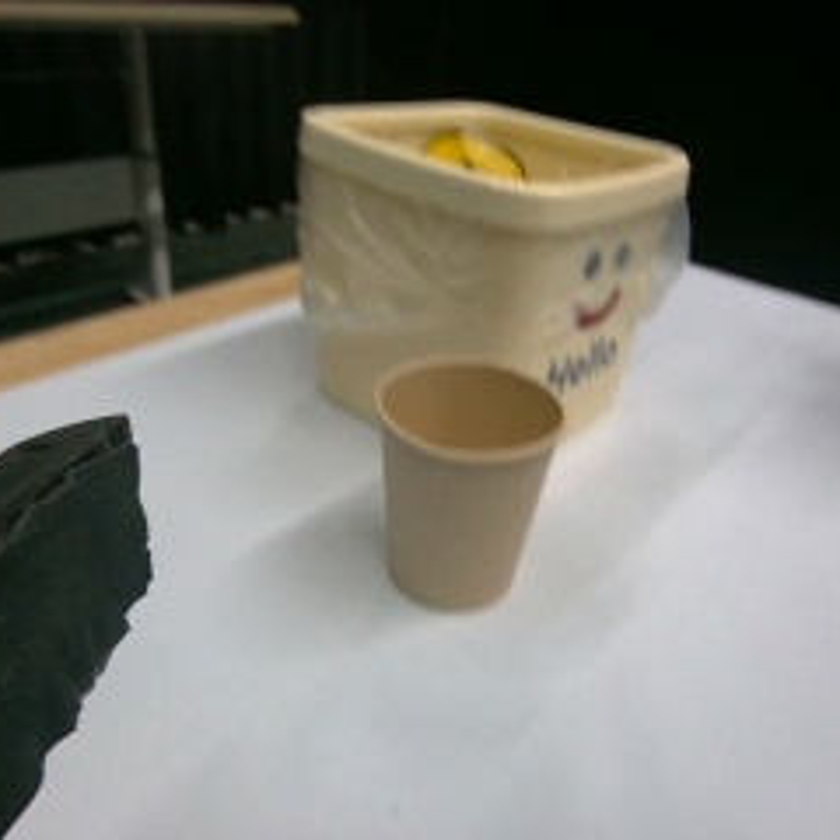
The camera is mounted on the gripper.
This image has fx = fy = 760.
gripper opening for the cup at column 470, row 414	6 centimeters
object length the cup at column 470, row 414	10 centimeters
